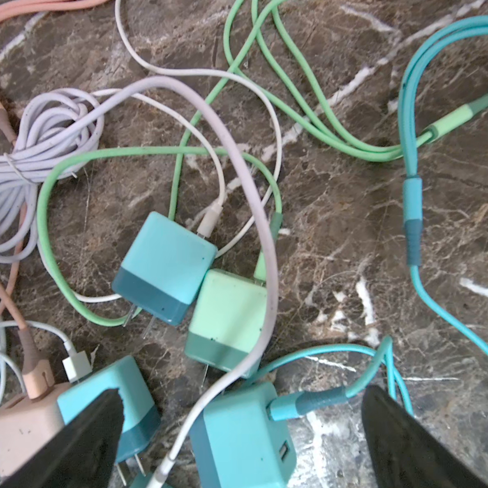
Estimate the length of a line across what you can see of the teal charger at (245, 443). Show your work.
True size ≈ 4.9 cm
Opposite edges: (194, 456), (289, 433)
Apparent size = √((289 - 194)² + (456 - 433)²) = 98 px
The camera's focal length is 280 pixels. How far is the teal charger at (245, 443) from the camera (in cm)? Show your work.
Distance = focal length × true size / apparent size = 280 × 4.9 / 98 = 14.0 cm
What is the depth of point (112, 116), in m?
0.180
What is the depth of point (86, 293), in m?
0.179
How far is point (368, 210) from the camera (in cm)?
16.2
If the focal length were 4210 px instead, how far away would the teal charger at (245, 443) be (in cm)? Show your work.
Distance = focal length × true size / apparent size = 4210 × 4.9 / 98 = 210.5 cm
